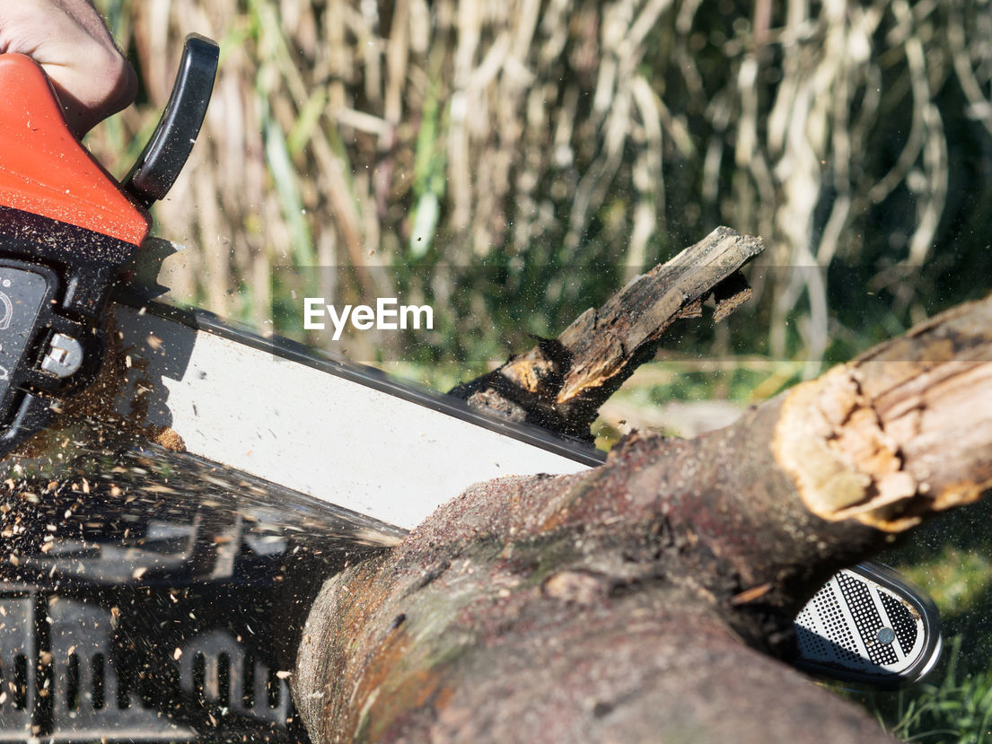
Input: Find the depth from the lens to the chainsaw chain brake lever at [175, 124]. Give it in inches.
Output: 21.7 in
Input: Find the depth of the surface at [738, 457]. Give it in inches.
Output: 15.2 in
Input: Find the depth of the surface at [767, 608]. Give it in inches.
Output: 15.8 in
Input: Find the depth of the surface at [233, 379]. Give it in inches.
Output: 23.4 in
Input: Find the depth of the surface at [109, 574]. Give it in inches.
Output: 26.0 in
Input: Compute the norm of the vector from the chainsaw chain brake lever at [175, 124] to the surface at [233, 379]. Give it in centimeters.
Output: 14.2 cm
